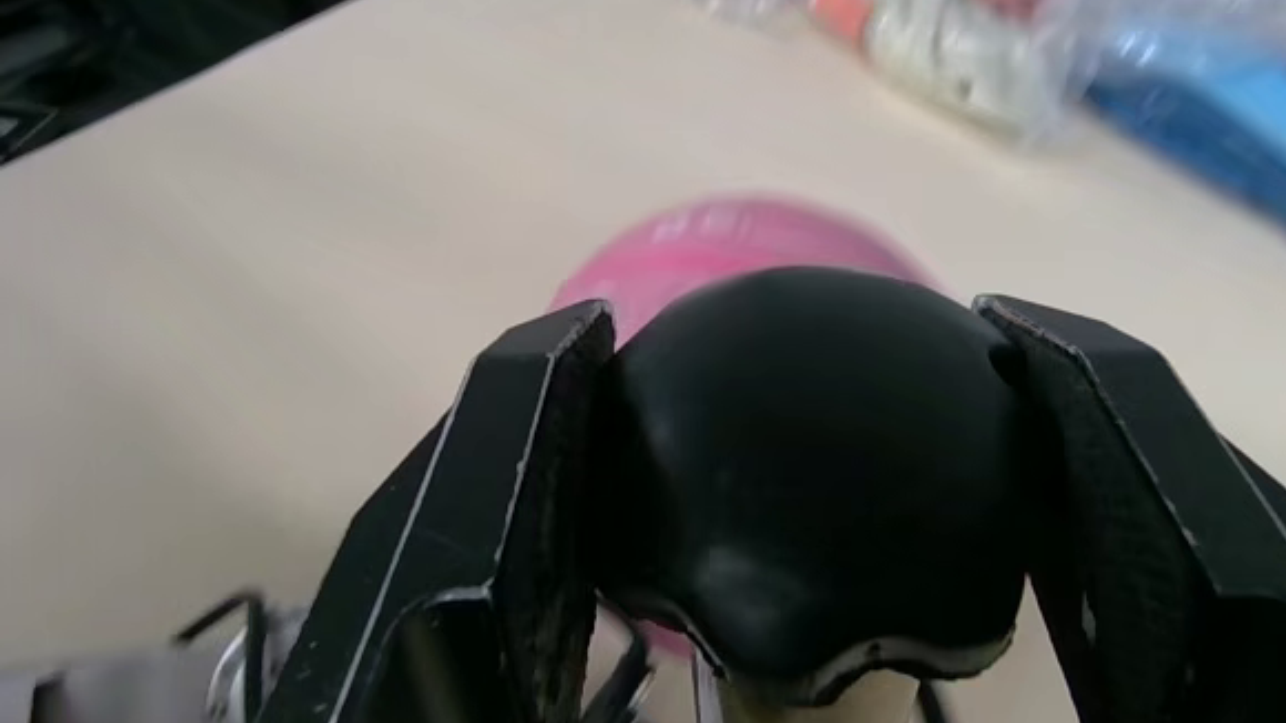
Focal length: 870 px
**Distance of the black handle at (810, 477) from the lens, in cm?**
7.0 cm

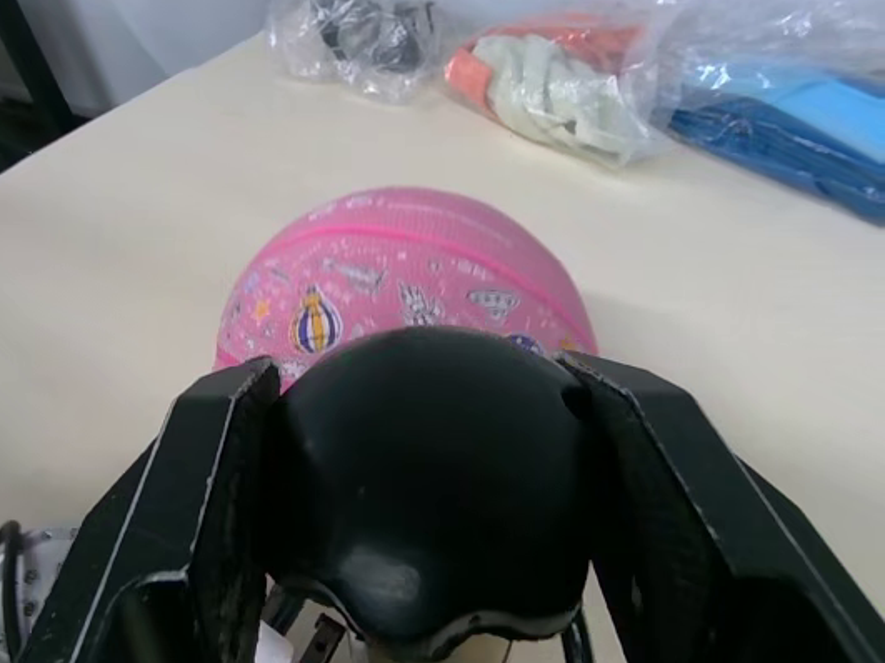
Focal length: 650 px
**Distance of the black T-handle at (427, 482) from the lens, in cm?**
7.1 cm

